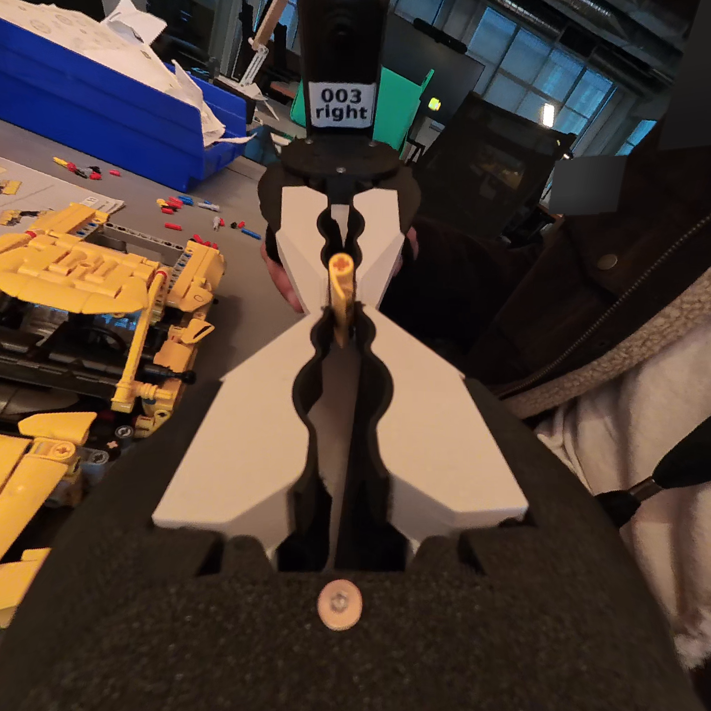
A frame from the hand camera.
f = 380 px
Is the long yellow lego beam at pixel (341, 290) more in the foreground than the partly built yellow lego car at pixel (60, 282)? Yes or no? yes
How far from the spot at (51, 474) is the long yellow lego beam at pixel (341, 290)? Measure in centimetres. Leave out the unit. 12.5
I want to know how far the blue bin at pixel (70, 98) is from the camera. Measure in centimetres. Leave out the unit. 39.7
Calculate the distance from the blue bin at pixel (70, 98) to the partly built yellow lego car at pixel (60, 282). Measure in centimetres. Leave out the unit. 37.6
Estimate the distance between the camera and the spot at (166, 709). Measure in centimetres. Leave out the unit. 4.2
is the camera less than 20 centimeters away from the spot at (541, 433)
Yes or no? no
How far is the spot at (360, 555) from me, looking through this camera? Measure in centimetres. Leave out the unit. 19.1
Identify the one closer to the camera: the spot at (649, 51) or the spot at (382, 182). spot at (382, 182)
